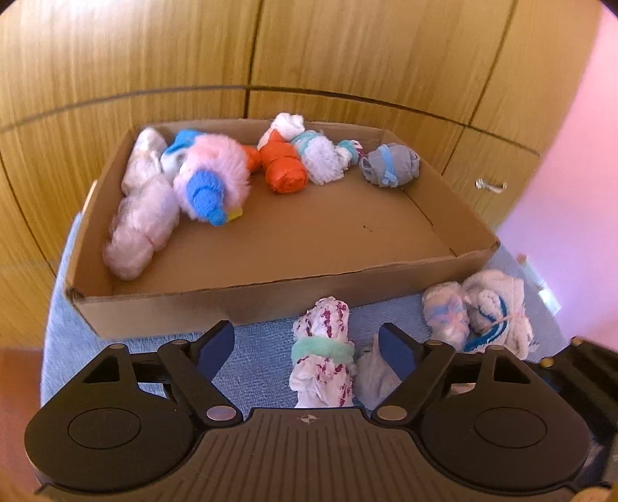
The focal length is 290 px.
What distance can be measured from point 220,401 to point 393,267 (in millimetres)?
125

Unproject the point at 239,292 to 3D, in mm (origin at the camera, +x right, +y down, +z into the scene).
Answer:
(-36, 15, 132)

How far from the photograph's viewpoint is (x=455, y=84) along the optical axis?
11.93 inches

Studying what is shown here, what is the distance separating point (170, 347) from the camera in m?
0.09

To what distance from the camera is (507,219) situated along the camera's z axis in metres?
0.61

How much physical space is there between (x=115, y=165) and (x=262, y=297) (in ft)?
0.54

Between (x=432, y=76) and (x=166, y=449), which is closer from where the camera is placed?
(x=166, y=449)

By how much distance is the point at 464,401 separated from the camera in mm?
60

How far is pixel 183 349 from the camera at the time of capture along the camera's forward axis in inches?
3.62

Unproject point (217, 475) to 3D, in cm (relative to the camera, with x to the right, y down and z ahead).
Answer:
(-1.8, 3.9, 4.0)

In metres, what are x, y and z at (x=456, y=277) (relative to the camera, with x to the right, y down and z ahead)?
(0.109, 0.014, 0.208)

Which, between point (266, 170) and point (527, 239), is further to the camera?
point (527, 239)

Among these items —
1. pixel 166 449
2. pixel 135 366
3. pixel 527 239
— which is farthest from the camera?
pixel 527 239

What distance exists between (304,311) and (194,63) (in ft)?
0.79

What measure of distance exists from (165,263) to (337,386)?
0.13 meters

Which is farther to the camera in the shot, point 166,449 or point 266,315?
point 266,315

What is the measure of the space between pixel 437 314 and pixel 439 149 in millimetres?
303

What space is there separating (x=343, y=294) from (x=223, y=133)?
0.21 metres

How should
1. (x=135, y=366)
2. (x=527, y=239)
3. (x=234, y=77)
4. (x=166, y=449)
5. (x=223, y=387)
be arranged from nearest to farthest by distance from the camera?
(x=166, y=449) < (x=135, y=366) < (x=223, y=387) < (x=234, y=77) < (x=527, y=239)

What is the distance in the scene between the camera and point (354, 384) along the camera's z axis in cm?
14.2

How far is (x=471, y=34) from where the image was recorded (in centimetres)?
24.4

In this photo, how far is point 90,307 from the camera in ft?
0.34

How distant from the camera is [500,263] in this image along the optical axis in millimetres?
261
